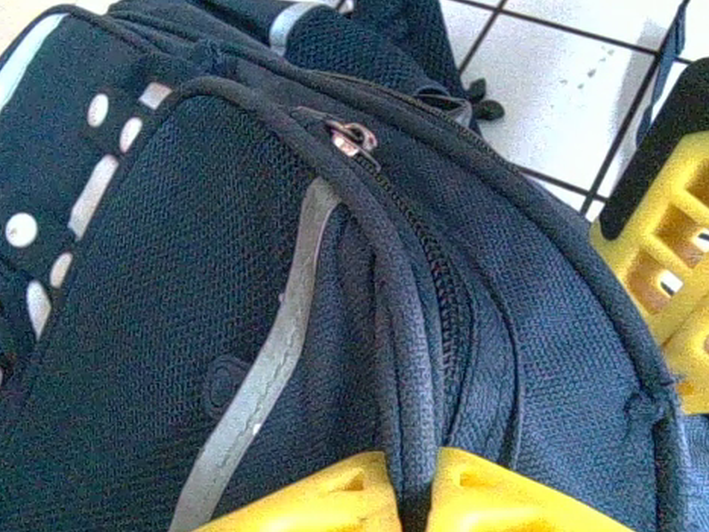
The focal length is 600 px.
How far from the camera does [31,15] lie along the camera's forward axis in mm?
432

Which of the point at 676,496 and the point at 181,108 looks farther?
the point at 181,108

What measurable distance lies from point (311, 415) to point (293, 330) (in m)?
0.016

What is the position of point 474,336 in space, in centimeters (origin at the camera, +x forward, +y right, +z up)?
(9.8, 2.0, -1.2)

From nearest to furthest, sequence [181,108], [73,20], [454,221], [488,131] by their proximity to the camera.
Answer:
[454,221]
[181,108]
[73,20]
[488,131]

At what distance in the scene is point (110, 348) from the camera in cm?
15.8

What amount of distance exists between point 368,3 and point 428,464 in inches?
12.77

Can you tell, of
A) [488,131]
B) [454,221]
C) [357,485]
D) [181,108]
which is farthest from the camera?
[488,131]

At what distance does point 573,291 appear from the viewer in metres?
0.108

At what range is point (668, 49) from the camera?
1.073 ft

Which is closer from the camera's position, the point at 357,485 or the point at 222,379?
the point at 357,485

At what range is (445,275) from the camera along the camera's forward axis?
0.101m

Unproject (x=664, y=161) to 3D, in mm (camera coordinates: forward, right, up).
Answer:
(107, 57, 19)

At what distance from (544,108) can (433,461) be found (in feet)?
0.959

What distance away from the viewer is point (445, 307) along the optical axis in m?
0.098

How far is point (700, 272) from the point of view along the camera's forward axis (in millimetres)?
107

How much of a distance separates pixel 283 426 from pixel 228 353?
0.088ft

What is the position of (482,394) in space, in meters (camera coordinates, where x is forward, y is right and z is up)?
(0.097, 0.021, -0.021)

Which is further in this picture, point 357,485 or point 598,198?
point 598,198

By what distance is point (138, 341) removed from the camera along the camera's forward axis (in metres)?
0.150

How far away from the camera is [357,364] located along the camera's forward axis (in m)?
0.102

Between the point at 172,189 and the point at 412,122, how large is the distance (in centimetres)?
5.9
